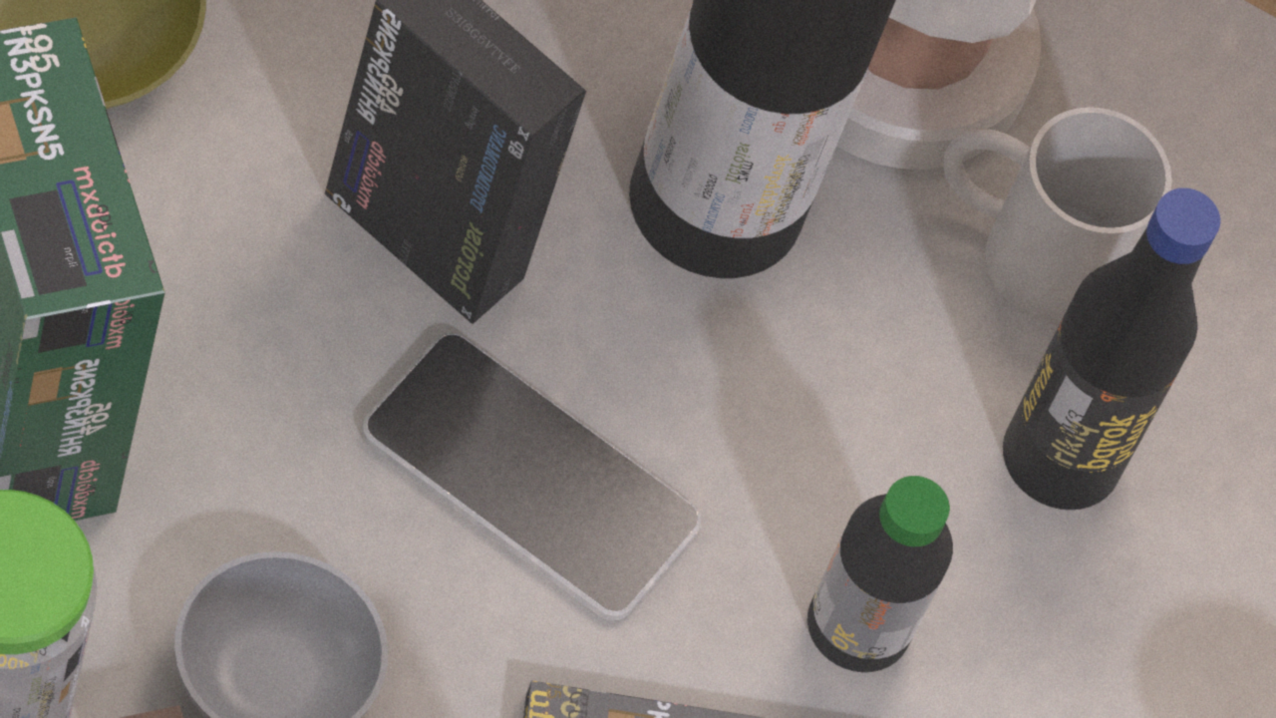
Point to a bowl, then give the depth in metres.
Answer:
(280, 641), 2.602 metres

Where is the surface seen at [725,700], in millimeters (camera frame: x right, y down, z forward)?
(41, 160, 2634)

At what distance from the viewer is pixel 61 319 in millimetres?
2435

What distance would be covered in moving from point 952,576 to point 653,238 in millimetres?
223

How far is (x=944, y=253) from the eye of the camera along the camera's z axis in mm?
2777

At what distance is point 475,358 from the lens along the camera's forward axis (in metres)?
2.69

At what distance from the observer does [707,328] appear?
2731 millimetres

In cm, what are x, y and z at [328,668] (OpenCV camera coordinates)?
(-14.3, 14.3, 260.0)

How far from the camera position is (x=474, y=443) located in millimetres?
2667

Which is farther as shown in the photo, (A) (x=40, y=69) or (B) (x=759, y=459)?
(B) (x=759, y=459)

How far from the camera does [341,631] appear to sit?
2.60m

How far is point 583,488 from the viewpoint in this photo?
8.747 ft

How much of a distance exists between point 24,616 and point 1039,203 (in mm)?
564

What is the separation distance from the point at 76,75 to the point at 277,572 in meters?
0.27

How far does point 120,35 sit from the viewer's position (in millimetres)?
2746

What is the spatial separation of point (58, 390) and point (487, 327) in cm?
28.5

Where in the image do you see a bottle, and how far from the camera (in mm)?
(1112,361), 2598 mm

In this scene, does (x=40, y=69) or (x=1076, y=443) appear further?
(x=1076, y=443)
